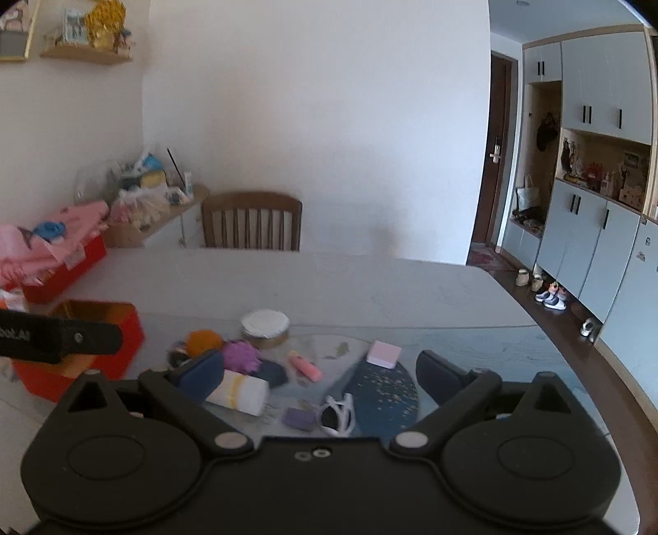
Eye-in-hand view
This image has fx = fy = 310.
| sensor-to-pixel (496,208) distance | 9.4 feet |
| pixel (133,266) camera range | 2.2 feet |
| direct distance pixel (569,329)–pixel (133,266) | 8.7 feet |
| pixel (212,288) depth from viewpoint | 2.0 feet |
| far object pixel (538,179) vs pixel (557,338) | Pixel (538,179) |
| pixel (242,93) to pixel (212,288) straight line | 3.2 feet |
